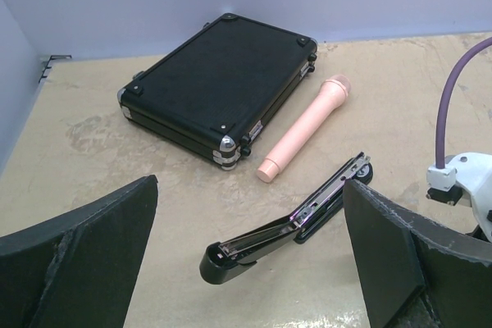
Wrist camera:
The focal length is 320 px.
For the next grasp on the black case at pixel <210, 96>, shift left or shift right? Left.
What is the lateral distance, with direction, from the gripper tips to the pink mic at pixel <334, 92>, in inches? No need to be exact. Right by 5 in.
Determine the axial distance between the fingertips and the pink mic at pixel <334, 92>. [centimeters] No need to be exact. 31 cm.
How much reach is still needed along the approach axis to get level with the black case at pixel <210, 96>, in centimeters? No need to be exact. 27 cm.
